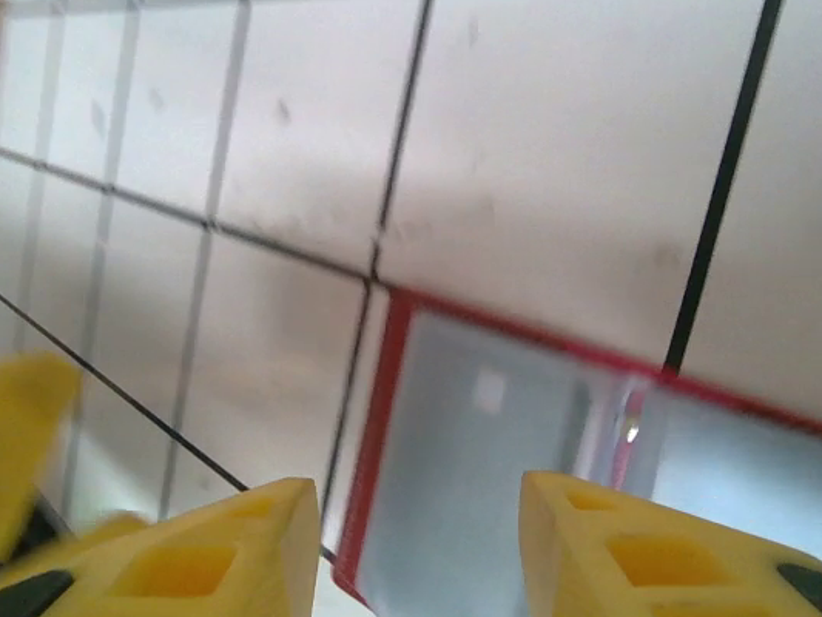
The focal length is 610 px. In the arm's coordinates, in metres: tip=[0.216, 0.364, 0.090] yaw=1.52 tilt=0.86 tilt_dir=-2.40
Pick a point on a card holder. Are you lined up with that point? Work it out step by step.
Card holder: pixel (497, 477)
Going straight down, the gripper lands at: (616, 438)
Gap right in the image ≈ -0.035 m
Gap up in the image ≈ -0.015 m
Image right, in the arm's axes = (cos(yaw), sin(yaw)) = (cos(1.52), sin(1.52)) = (0.051, 0.999)
Image up, in the arm's axes = (-sin(yaw), cos(yaw)) = (-0.999, 0.051)
Move = gap right × image right + gap up × image up = -0.035 × (0.051, 0.999) + (-0.015) × (-0.999, 0.051) = (0.013, -0.036) m
Goal = tip + move = (0.216, 0.364) + (0.013, -0.036) = (0.229, 0.328) m
Length of the move = √(0.013² + (-0.036)²) = 0.038 m
Lined up (within 0.02 m)? 0.038 ≥ 0.02, so no
